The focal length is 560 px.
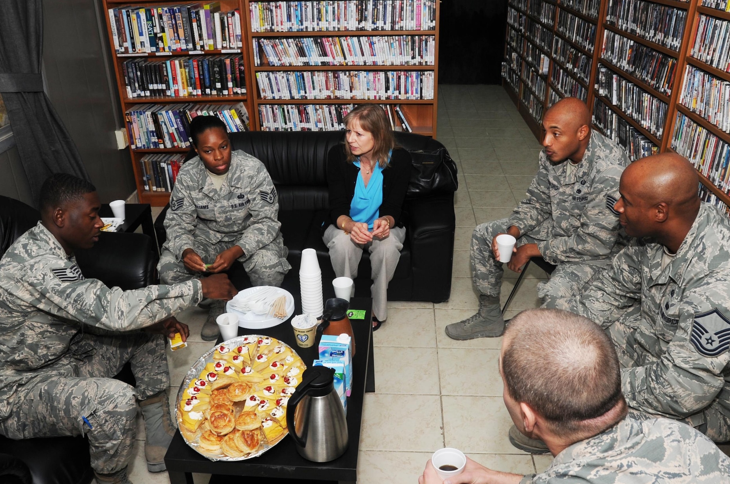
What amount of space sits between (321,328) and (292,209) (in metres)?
1.52

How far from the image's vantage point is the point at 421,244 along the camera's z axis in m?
3.05

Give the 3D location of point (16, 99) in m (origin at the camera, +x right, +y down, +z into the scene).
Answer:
(-1.91, -0.78, 3.09)

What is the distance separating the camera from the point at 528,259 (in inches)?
111

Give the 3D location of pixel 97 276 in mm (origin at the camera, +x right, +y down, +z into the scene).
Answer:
(-1158, 151, 2423)

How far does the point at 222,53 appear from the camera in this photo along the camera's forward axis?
14.3 feet

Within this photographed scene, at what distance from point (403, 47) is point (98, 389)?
330 cm

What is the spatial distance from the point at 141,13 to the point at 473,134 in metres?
3.70

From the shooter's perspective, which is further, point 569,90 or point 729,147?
point 569,90

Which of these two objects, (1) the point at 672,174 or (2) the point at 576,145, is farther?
(2) the point at 576,145

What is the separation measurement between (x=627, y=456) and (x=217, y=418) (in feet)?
3.78

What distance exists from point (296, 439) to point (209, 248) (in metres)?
1.66

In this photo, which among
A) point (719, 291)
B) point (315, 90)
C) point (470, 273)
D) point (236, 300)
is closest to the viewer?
point (719, 291)

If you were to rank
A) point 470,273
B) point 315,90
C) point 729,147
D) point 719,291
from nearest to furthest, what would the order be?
point 719,291
point 729,147
point 470,273
point 315,90

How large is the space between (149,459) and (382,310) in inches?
52.5

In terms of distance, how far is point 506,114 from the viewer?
7137 mm

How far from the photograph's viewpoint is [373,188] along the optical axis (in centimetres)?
299

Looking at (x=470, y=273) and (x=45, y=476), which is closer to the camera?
(x=45, y=476)

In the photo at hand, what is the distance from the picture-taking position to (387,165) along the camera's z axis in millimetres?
2981

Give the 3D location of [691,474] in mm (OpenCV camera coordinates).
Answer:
(591, 421, 1017)

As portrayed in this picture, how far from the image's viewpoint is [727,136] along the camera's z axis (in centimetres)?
275

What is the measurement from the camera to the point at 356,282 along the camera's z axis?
3142mm

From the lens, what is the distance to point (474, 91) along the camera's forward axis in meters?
8.31
